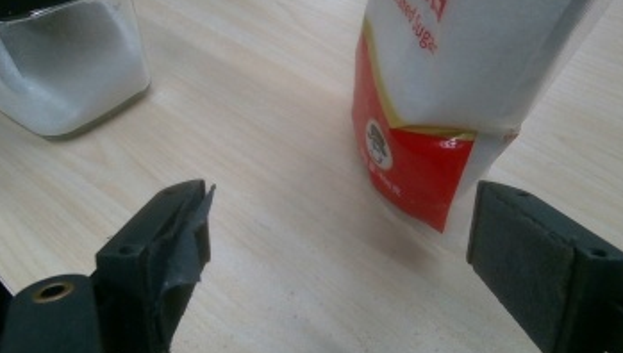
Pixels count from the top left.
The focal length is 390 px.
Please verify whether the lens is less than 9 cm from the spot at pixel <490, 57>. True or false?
false

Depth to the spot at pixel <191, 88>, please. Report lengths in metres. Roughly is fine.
about 0.24 m

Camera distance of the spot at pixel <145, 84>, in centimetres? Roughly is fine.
about 22 cm

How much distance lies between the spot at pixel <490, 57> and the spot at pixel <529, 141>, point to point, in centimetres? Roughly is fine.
about 15 cm

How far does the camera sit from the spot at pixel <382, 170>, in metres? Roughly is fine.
about 0.17 m

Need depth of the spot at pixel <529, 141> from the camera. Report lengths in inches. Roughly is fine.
about 9 in

